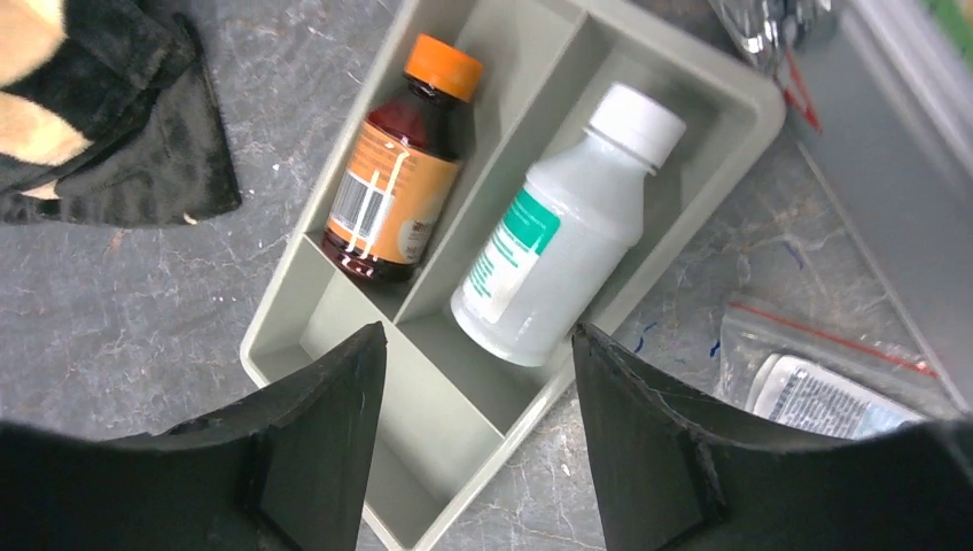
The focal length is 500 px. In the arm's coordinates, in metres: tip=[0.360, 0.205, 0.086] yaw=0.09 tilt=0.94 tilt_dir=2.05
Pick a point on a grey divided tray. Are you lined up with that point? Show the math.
Grey divided tray: at (460, 418)
Spot straight below the gripper: (514, 322)
Offset right in the image ≈ -0.050 m
Offset up in the image ≈ -0.055 m
Image right, in the arm's axes = (cos(yaw), sin(yaw)) = (cos(0.09), sin(0.09)) = (0.996, 0.090)
Image up, in the arm's axes = (-sin(yaw), cos(yaw)) = (-0.090, 0.996)
Move = offset right · image right + offset up · image up = -0.050 · (0.996, 0.090) + (-0.055) · (-0.090, 0.996) = (-0.045, -0.059) m
New position = tip + move = (0.360, 0.205) + (-0.045, -0.059) = (0.315, 0.146) m
Distance to move = √((-0.045)² + (-0.059)²) = 0.074 m
Lined up (within 0.02 m)? 0.074 ≥ 0.02, so no
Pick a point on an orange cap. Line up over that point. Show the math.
Orange cap: at (441, 66)
Spot straight below the gripper: (514, 322)
Offset right in the image ≈ -0.033 m
Offset up in the image ≈ 0.096 m
Image right, in the arm's axes = (cos(yaw), sin(yaw)) = (cos(0.09), sin(0.09)) = (0.996, 0.090)
Image up, in the arm's axes = (-sin(yaw), cos(yaw)) = (-0.090, 0.996)
Move = offset right · image right + offset up · image up = -0.033 · (0.996, 0.090) + 0.096 · (-0.090, 0.996) = (-0.042, 0.093) m
New position = tip + move = (0.360, 0.205) + (-0.042, 0.093) = (0.318, 0.298) m
Distance to move = √((-0.042)² + 0.093²) = 0.102 m
Already lined up (within 0.02 m)? 0.102 ≥ 0.02, so no
